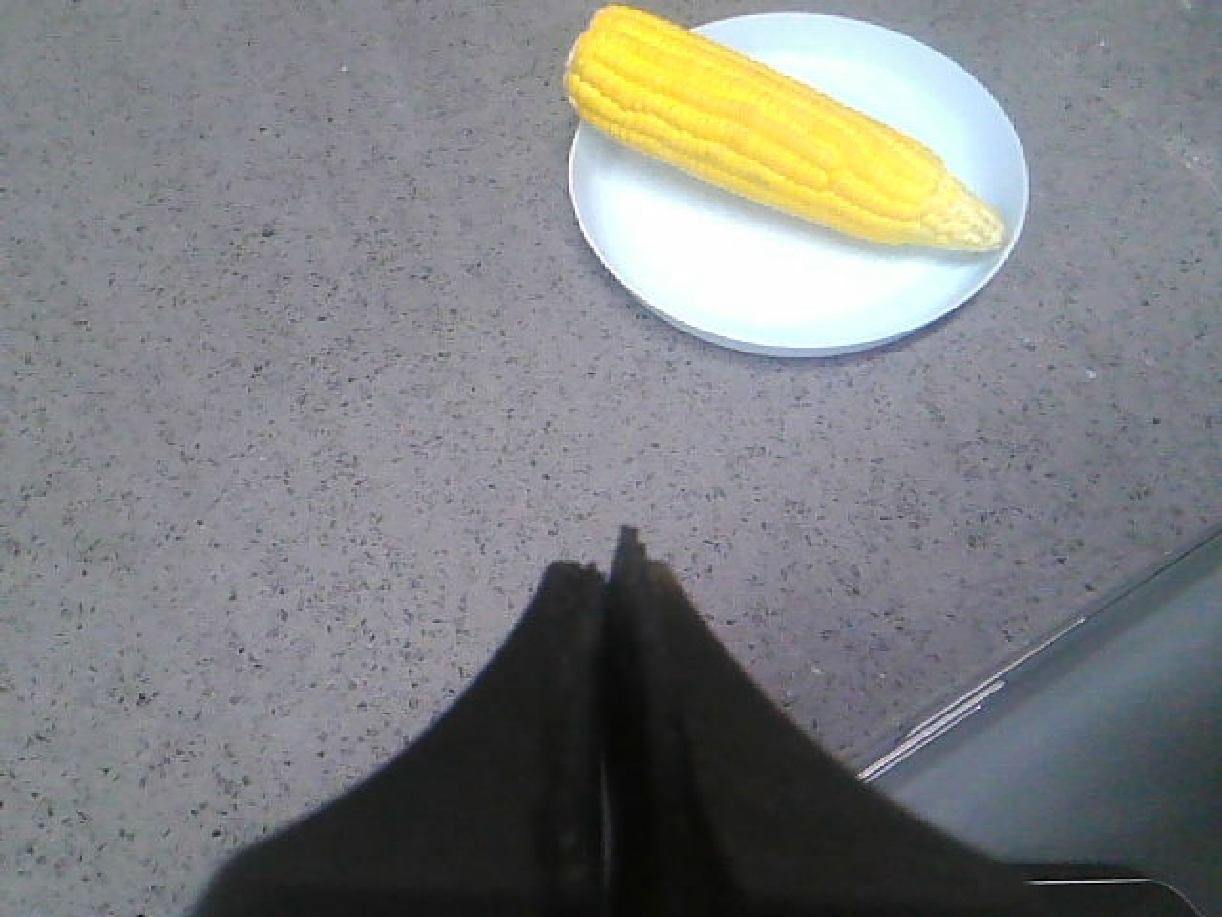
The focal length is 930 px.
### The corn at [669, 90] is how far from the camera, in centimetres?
About 35.7 centimetres

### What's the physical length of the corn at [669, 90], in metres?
About 0.180 metres

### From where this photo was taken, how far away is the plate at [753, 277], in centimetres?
About 37.3 centimetres

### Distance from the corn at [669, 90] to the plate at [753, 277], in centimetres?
About 7.8 centimetres

